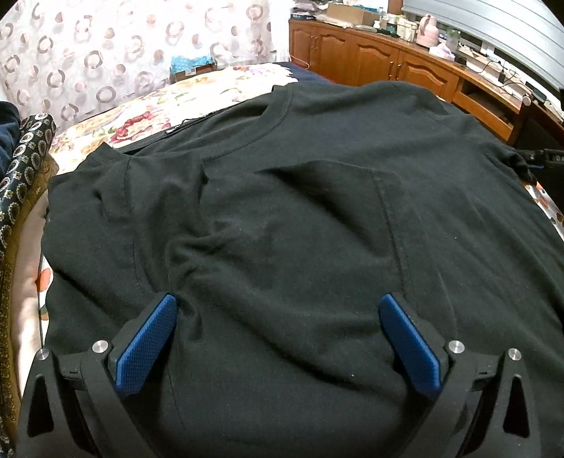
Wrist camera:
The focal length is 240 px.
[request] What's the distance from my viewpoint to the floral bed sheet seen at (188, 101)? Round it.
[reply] I'd estimate 32 in.
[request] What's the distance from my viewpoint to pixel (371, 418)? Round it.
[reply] I'd estimate 3 in.
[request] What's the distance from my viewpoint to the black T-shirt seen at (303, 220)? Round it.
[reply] I'd estimate 5 in.
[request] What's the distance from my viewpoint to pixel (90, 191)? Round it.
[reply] I'd estimate 5 in.
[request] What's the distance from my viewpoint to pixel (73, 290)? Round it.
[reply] I'd estimate 4 in.
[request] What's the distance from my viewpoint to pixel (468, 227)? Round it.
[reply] I'd estimate 5 in.
